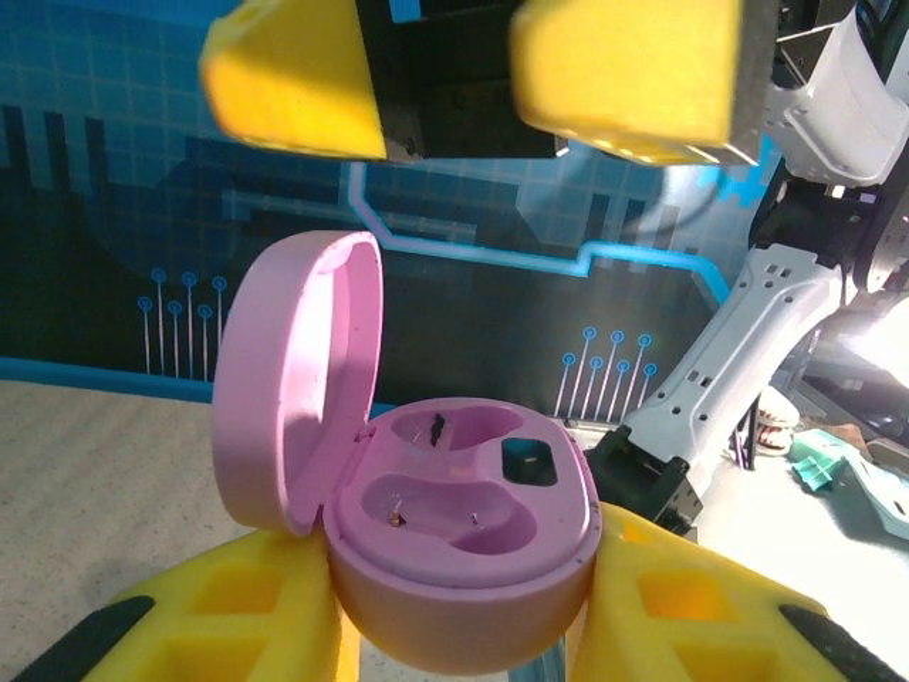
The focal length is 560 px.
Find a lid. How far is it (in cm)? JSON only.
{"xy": [301, 323], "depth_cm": 6.3}
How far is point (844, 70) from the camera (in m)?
0.30
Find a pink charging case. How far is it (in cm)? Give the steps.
Location: (462, 560)
Endpoints: (233, 305), (559, 636)
Apparent size = sqrt((559 - 233)^2 + (636 - 305)^2) = 465 px
Actual size ≈ 5.8 cm
Depth = focal length * actual size / apparent size = 560 * 5.8 / 465 = 7.0 cm
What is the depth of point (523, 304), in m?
0.69
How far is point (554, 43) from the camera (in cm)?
8.0
